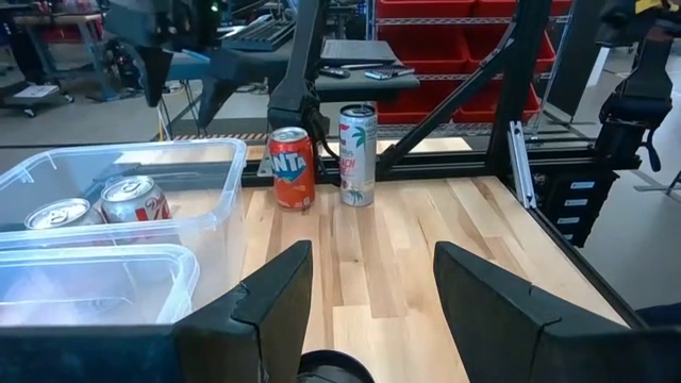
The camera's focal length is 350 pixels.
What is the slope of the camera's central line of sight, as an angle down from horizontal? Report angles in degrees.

32

